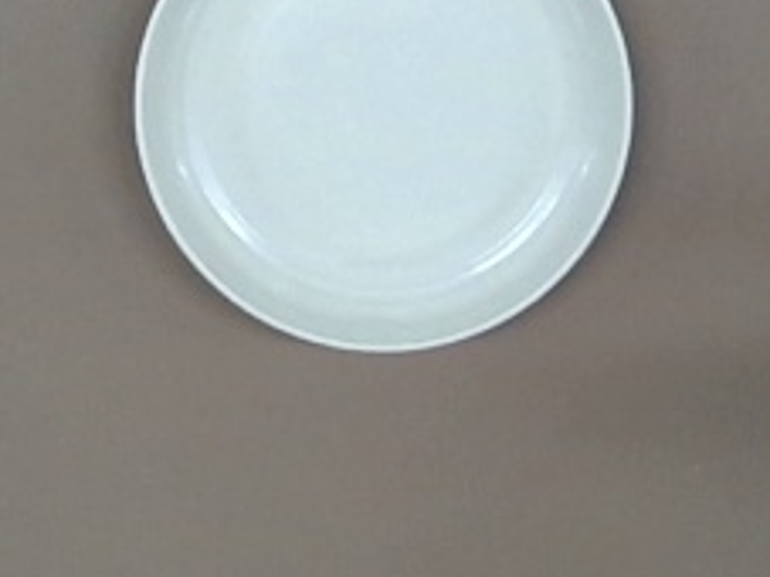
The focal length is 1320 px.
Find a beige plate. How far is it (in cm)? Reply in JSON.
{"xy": [381, 103], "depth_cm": 54.4}
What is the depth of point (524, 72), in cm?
54.0
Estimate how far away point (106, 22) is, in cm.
54.2
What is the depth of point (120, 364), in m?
0.57
